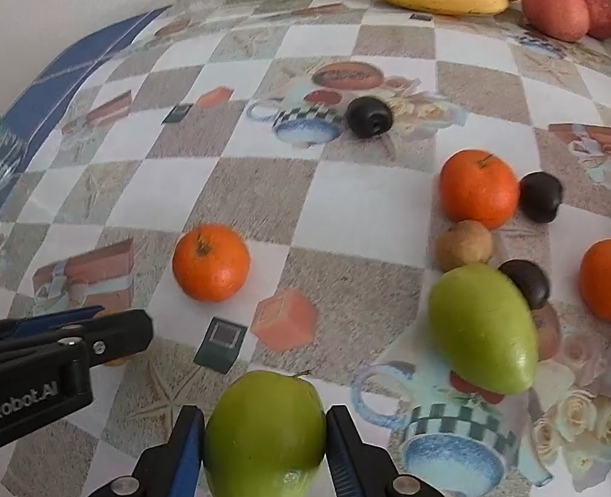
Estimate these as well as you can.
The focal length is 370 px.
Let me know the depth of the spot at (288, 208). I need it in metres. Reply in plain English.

Close to 0.198 m.

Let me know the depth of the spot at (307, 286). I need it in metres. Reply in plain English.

Close to 0.171 m.

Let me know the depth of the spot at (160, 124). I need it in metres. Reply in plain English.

Close to 0.271 m.

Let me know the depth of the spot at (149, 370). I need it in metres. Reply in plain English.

Close to 0.162 m.

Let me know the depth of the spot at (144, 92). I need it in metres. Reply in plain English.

Close to 0.309 m.

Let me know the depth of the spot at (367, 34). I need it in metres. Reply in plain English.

Close to 0.286 m.

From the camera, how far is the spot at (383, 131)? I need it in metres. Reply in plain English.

The camera is 0.212 m from the spot at (383, 131).

